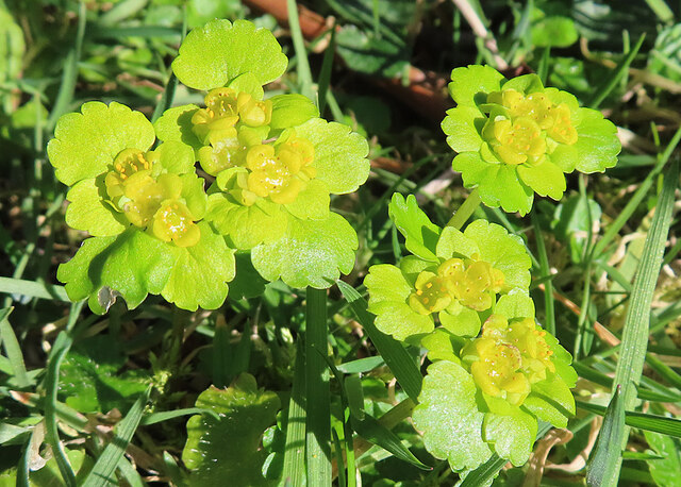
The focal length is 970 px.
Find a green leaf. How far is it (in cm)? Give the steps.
Position in the image: (118, 269)
Endpoints: (60, 280), (176, 254)
Span in pixels = sqrt((176 - 60)**2 + (280 - 254)**2) = 119 px
True span ~ 1.4 cm
Distance from the camera = focal length * true span / span in pixels = 970 * 1.4 / 119 = 11.4 cm
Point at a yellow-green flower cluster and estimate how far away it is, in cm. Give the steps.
Position in the image: (522, 136)
Endpoints: (446, 117), (616, 162)
Span in pixels = sqrt((616 - 446)**2 + (162 - 117)**2) = 176 px
True span ~ 2.2 cm
Distance from the camera = focal length * true span / span in pixels = 970 * 2.2 / 176 = 12.1 cm
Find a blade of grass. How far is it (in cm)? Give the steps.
Position in the image: (644, 302)
Endpoints: (605, 481), (676, 162)
Span in pixels = sqrt((676 - 605)**2 + (481 - 162)**2) = 327 px
True span ~ 4.5 cm
Distance from the camera = focal length * true span / span in pixels = 970 * 4.5 / 327 = 13.3 cm
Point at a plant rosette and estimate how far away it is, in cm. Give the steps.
Position in the image: (267, 156)
Endpoints: (201, 29), (329, 284)
Span in pixels = sqrt((329 - 201)**2 + (284 - 29)**2) = 285 px
True span ~ 3.4 cm
Distance from the camera = focal length * true span / span in pixels = 970 * 3.4 / 285 = 11.6 cm
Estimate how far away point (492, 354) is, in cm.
10.8
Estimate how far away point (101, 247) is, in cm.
11.3
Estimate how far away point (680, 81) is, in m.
0.187
